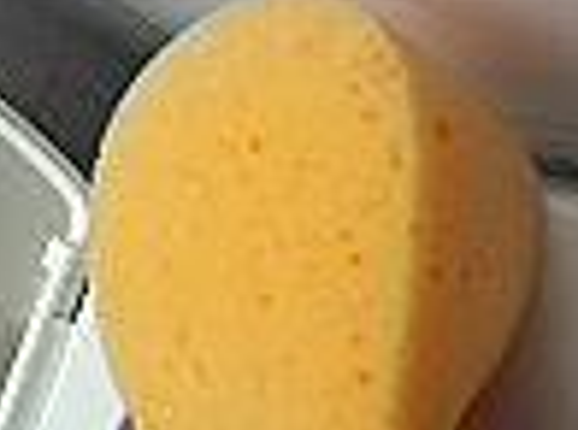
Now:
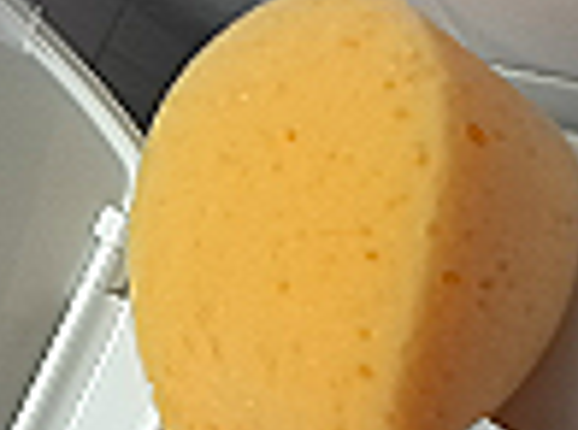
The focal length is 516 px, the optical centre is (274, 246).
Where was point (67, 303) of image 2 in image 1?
[22, 332]
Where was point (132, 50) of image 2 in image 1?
[79, 79]
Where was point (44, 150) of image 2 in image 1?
out of view
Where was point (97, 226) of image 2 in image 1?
[44, 257]
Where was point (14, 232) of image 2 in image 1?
out of view
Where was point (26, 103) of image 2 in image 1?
out of view
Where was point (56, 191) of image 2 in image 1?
[2, 230]
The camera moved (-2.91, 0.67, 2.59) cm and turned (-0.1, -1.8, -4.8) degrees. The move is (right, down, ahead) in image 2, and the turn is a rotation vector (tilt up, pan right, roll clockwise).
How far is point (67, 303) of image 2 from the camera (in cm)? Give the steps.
Match in image 1: (22, 332)
Lens distortion: small
With the camera's turn undone = (22, 332) rotated by (0.1, 1.8, 4.8) degrees = (36, 309)
Parallax in x = 36 - 67 = -31 px
Pixels from centre = 36 - 274 = -238 px
Depth = (focal length * move right - pixels from centre * move ahead) / parallax = (516 * (-2.91) - (-238) * 2.59) / (-31) = (-1501.56 - (-616.42)) / (-31) = -885.14 / (-31) = 28.6 cm
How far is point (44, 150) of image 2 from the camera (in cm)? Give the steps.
Match in image 1: out of view, so can't triangulate
Depth by eye ~ 26.6 cm
